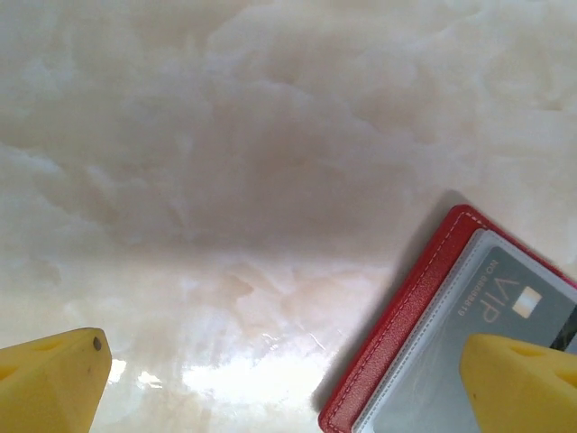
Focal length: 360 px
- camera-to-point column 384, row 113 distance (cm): 13.4
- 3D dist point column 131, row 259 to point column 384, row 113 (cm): 10.9
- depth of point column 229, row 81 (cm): 12.7
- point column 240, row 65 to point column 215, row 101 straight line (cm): 1.6
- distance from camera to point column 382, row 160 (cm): 13.6
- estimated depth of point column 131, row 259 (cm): 12.9
